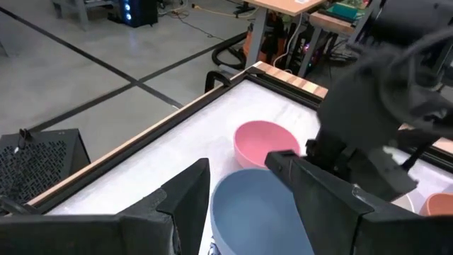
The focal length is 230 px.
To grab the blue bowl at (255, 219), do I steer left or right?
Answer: right
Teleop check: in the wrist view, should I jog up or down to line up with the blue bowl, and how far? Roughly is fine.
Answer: down 17cm
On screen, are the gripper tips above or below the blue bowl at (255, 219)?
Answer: above
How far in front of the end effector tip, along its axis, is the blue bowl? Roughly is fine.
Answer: 16cm
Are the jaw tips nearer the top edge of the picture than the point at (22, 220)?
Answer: yes
